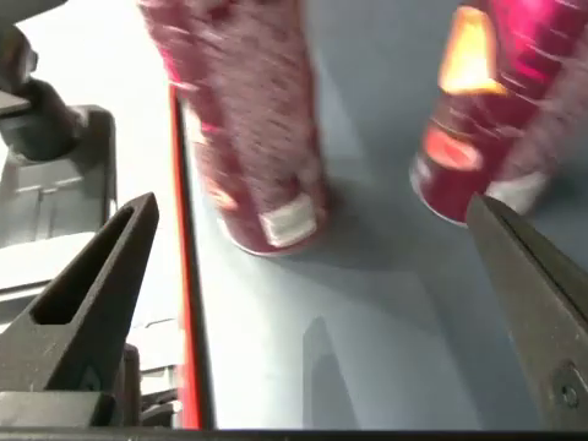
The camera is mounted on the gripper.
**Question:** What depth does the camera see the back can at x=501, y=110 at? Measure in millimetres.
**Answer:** 154mm

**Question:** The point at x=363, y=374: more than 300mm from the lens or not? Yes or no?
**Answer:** no

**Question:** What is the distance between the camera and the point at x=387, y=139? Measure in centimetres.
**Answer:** 26.3cm

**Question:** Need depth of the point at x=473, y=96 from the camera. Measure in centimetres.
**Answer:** 16.2cm

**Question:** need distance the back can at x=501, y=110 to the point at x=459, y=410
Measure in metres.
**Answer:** 0.127m

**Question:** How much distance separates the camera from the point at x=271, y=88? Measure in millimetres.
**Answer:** 129mm

